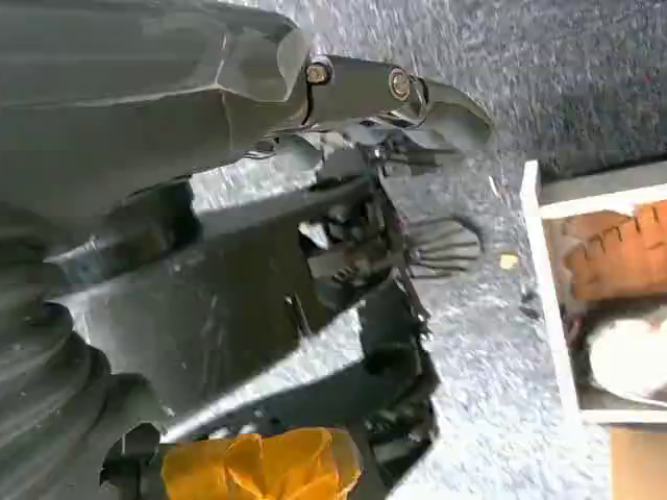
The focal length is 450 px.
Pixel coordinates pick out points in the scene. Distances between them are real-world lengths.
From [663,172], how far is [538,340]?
1.170ft

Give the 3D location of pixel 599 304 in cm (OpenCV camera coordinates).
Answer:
(39.4, 8.1, 62.5)

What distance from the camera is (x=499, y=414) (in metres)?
0.854

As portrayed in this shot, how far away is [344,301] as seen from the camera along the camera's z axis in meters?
0.333

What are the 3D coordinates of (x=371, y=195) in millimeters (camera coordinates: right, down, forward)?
(29, -42, 339)

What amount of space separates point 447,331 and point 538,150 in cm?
37.1

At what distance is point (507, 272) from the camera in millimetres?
718

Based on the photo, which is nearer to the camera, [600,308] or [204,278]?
[204,278]

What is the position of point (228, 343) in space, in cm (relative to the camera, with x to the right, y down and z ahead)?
(-6.3, 5.7, 28.0)

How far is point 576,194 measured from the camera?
0.522m

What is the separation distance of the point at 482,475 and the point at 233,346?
0.888m

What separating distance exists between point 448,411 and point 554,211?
1.802ft

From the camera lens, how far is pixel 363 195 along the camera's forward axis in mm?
334

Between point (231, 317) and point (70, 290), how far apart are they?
3.33 inches

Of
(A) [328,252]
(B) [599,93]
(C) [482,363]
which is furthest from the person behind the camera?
(C) [482,363]

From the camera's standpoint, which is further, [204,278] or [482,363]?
[482,363]

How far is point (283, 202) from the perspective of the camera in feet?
1.070

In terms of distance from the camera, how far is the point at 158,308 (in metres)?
0.255

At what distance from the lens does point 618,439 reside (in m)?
0.721

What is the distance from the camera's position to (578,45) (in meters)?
0.539

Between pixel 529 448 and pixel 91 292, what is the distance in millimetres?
891

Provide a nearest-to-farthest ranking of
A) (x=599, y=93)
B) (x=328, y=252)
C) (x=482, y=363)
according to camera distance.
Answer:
(x=328, y=252)
(x=599, y=93)
(x=482, y=363)

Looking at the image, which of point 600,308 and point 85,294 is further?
point 600,308
